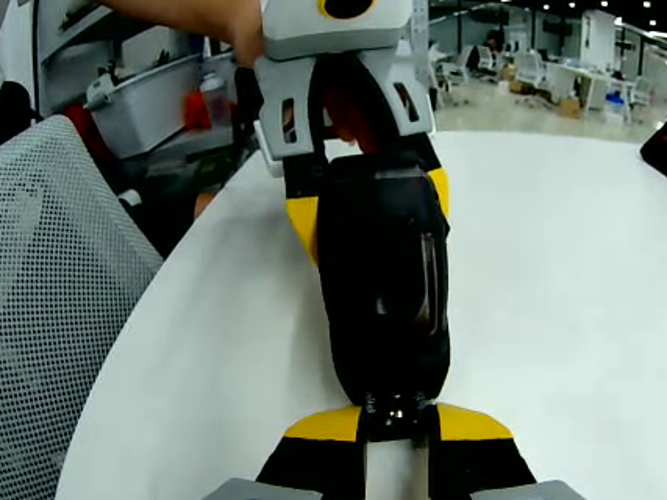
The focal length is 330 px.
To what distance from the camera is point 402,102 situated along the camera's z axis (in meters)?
0.165

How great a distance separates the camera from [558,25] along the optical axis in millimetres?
3534

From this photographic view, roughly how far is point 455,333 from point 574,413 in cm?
7.1

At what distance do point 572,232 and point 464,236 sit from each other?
0.088 m

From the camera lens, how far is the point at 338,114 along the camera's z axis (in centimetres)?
19.6

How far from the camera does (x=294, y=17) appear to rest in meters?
0.121

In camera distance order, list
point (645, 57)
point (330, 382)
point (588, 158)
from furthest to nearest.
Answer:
point (645, 57), point (588, 158), point (330, 382)

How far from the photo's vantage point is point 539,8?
11.613 feet

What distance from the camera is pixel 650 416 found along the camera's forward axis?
8.2 centimetres

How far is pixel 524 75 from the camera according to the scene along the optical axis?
3398 millimetres

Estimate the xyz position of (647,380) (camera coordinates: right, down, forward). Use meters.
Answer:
(0.147, 0.067, 0.096)

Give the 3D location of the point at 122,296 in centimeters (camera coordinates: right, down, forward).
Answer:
(-16.9, 3.6, 22.2)

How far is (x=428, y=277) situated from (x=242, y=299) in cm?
12.5

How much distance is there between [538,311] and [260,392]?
0.147 meters

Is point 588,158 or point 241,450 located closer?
point 241,450

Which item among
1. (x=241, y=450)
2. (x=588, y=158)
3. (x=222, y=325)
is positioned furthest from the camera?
(x=588, y=158)

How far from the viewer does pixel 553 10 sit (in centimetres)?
342.3

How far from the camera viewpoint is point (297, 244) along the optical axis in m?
0.234

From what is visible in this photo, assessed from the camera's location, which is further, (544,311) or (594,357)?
(544,311)

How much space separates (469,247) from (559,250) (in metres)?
0.066

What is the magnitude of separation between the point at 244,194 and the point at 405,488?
28.6cm

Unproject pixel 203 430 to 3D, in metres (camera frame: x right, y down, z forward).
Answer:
(-0.062, 0.080, 0.125)

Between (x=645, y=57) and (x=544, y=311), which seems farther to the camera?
(x=645, y=57)
